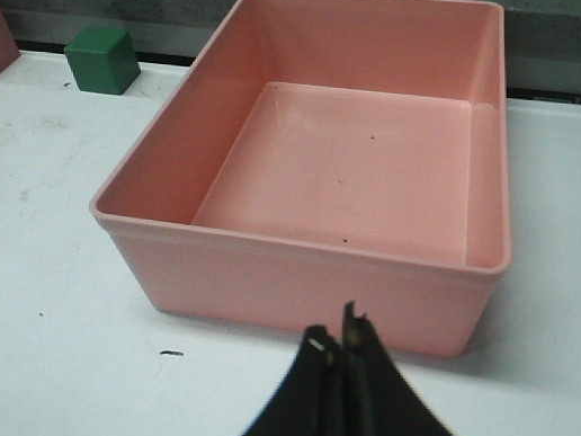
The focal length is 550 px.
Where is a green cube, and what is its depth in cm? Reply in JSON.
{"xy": [101, 55], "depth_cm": 55.4}
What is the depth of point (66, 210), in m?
0.47
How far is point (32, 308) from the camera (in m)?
0.40
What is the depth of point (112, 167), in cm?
50.7
